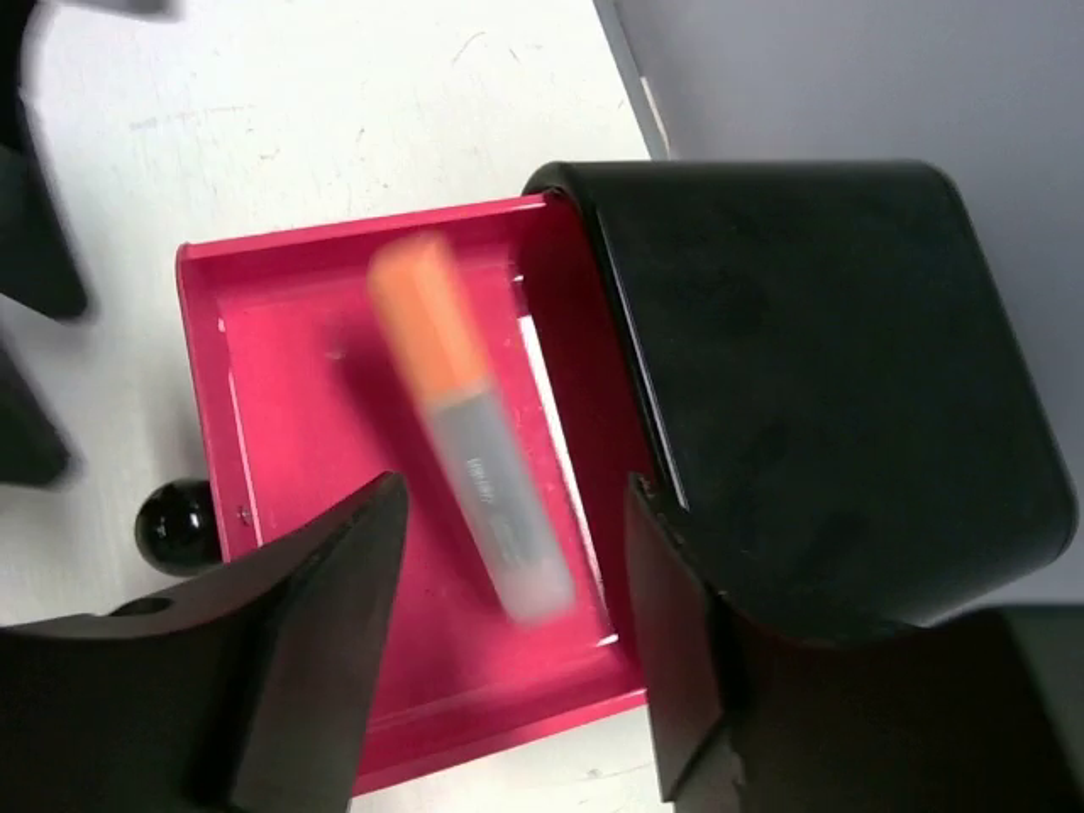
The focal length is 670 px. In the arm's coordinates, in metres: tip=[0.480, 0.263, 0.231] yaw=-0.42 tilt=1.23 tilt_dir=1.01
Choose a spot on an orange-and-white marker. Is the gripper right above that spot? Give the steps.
Orange-and-white marker: pixel (424, 312)
Spot straight below the gripper: (422, 538)
Gap right in the picture ≈ -0.015 m
Gap up in the picture ≈ 0.059 m
Picture right, in the arm's axes = (cos(yaw), sin(yaw)) = (cos(-0.42), sin(-0.42)) = (0.913, -0.408)
Picture up, in the arm's axes = (-sin(yaw), cos(yaw)) = (0.408, 0.913)
Move = gap right × picture right + gap up × picture up = -0.015 × (0.913, -0.408) + 0.059 × (0.408, 0.913) = (0.010, 0.060) m
Goal = tip + move = (0.480, 0.263) + (0.010, 0.060) = (0.490, 0.323) m
Length of the move = √(0.010² + 0.060²) = 0.061 m
Lined up (within 0.02 m)? 0.061 ≥ 0.02, so no
